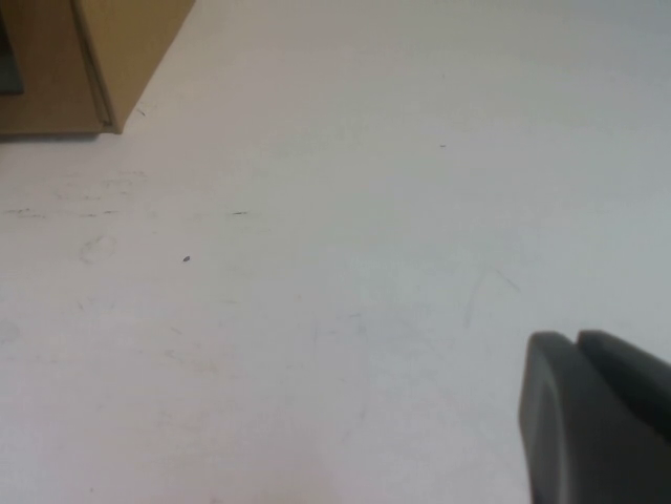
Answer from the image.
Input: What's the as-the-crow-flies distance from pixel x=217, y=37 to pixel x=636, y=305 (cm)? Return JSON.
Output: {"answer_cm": 43.1}
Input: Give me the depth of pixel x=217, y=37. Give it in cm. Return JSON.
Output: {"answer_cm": 57.6}
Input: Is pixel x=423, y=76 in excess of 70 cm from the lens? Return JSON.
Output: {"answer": false}
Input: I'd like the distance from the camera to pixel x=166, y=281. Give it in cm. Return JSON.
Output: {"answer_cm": 32.9}
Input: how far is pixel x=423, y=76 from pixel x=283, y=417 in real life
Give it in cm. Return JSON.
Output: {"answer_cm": 32.5}
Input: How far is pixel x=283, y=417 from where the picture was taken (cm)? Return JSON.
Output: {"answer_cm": 26.1}
